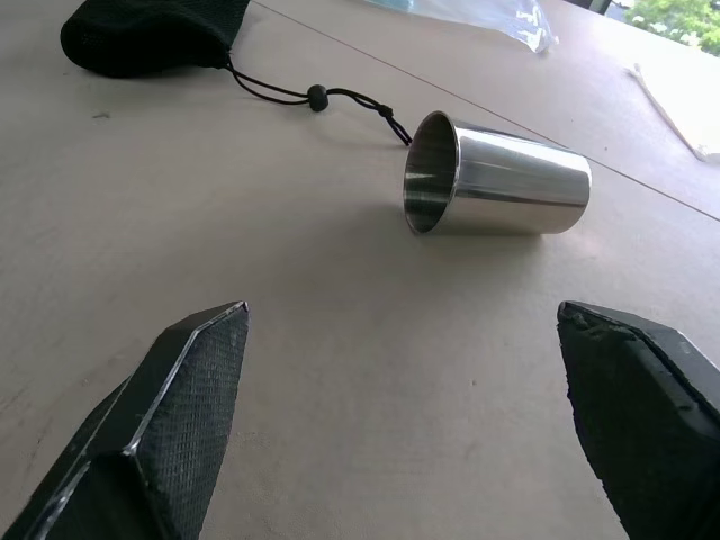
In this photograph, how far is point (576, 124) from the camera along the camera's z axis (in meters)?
0.375

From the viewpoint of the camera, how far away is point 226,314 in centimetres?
8.9

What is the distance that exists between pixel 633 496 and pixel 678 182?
35.3 cm

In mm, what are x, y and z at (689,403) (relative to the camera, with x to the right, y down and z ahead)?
(47, 19, 62)

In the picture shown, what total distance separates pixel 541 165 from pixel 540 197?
16mm

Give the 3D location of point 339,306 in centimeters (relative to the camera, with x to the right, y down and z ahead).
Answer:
(-0.7, 1.6, 18.7)

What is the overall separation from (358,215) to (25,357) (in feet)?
0.493

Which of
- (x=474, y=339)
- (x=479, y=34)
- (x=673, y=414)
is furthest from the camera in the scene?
(x=479, y=34)

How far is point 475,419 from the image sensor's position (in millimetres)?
165

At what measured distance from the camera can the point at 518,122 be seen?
0.350 meters

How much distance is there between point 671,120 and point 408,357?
397mm

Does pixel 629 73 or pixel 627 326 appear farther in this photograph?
pixel 629 73

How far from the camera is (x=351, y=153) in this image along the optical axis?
0.264 meters

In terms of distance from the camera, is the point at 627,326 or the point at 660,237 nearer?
the point at 627,326

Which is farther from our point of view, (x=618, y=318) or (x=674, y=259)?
(x=674, y=259)

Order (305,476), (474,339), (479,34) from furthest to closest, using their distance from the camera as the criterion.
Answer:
(479,34) → (474,339) → (305,476)

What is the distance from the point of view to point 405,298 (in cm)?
19.9

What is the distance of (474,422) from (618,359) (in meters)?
0.098

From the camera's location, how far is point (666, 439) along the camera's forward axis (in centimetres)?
6.4

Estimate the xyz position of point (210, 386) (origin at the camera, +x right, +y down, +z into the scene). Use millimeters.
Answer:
(-25, 21, 78)

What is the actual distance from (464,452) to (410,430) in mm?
20

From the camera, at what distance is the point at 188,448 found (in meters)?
0.068

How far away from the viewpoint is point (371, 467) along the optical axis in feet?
0.478
